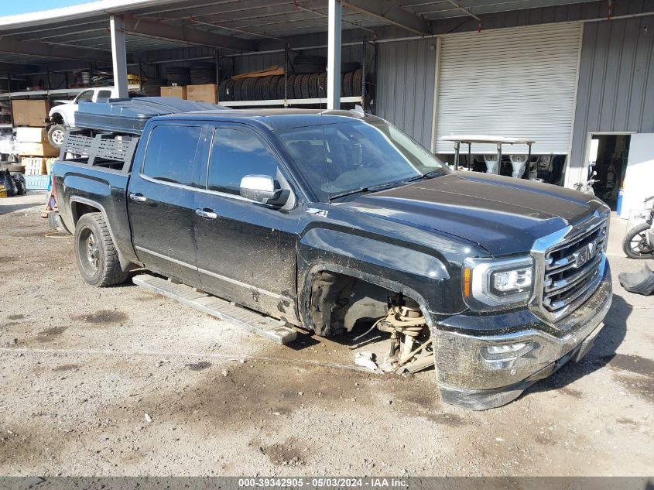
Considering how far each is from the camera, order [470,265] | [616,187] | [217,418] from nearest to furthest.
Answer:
[470,265] < [217,418] < [616,187]

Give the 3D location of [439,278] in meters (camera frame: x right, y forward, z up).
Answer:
(0.64, 2.89, -0.19)

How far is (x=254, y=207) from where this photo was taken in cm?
392

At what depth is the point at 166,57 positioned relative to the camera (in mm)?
19297

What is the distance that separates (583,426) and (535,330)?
32.4 inches

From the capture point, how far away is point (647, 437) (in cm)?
311

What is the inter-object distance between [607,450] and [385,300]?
1613mm

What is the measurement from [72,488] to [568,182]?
1240cm

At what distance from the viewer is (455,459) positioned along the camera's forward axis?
2.92 m

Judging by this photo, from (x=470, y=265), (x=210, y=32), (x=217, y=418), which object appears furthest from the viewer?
(x=210, y=32)

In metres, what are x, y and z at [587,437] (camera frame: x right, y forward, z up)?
(1.59, 3.12, -1.18)

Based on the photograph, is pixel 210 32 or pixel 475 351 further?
pixel 210 32

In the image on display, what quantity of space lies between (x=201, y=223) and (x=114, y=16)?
442 inches

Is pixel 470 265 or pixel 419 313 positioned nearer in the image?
pixel 470 265

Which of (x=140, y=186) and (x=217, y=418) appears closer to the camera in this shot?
(x=217, y=418)

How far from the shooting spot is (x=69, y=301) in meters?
5.68

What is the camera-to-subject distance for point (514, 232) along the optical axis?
116 inches

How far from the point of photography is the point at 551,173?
12766mm

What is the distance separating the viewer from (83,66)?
22969 millimetres

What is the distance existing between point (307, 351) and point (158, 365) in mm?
1211

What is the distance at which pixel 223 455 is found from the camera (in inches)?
117

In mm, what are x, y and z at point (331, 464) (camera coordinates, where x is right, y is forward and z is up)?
(26, 2883, -1241)

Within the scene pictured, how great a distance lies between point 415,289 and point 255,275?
1.48 meters
